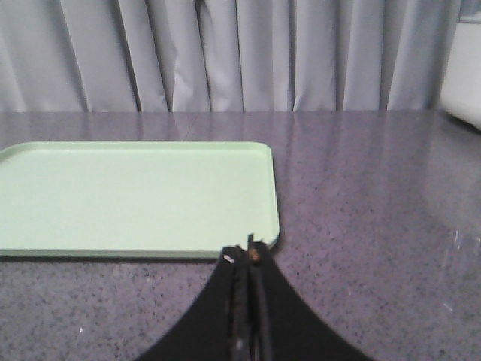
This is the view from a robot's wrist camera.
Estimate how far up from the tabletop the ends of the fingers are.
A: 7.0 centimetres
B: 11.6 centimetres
B

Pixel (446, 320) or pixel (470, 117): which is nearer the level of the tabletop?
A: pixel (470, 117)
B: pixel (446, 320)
B

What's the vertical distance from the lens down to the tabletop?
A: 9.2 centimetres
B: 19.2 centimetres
B

